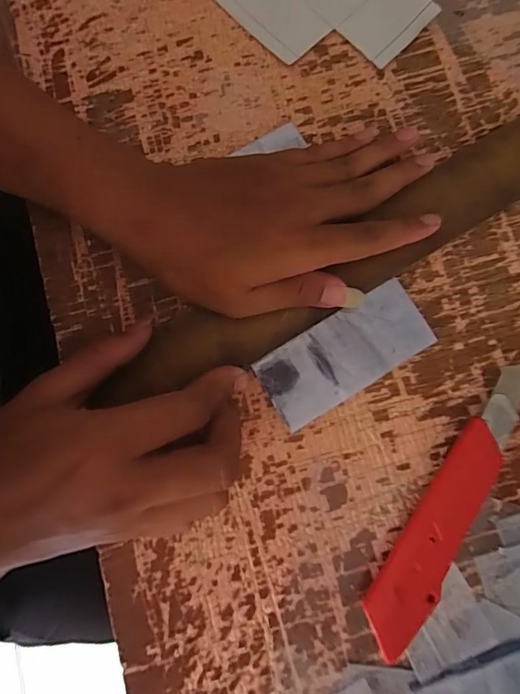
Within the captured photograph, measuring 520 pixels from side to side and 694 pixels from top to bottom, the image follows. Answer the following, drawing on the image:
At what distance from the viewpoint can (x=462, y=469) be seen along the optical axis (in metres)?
0.265

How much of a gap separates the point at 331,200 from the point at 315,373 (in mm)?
104

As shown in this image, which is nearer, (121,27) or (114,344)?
(114,344)

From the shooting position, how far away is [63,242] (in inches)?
11.49

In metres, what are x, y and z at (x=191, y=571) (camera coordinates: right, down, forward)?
(-0.039, 0.124, 0.281)

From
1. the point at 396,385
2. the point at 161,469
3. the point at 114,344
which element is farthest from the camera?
the point at 396,385

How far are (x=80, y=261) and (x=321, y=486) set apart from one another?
20.3cm

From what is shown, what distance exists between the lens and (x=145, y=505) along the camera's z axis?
0.758 feet

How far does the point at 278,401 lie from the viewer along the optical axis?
0.282 m

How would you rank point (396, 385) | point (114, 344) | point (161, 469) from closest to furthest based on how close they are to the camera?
point (161, 469) < point (114, 344) < point (396, 385)

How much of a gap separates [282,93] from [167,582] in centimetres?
31.2

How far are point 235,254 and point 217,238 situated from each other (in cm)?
1.3

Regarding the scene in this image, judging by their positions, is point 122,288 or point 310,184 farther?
point 122,288

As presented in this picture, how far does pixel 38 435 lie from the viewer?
221 millimetres

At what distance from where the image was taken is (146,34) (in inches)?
11.82

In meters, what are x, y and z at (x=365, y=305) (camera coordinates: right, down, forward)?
(0.066, -0.027, 0.285)

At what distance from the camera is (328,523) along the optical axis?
0.922 ft

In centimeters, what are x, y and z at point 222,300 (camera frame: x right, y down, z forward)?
(-2.1, -2.7, 25.4)

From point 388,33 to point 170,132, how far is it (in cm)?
16.7

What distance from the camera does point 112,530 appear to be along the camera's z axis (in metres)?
0.236

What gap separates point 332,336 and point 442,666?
0.186 metres

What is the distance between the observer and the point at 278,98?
0.973 ft
